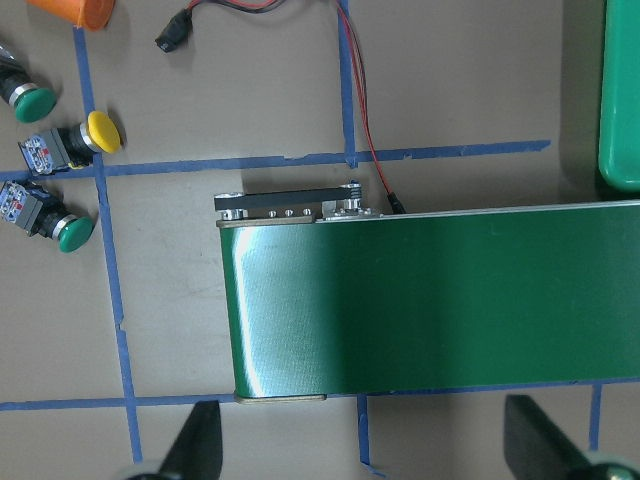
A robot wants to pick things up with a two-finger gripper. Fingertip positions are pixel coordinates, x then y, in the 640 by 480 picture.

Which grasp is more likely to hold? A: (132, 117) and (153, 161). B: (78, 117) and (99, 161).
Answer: B

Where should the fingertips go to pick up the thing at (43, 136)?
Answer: [[63, 116], [89, 178]]

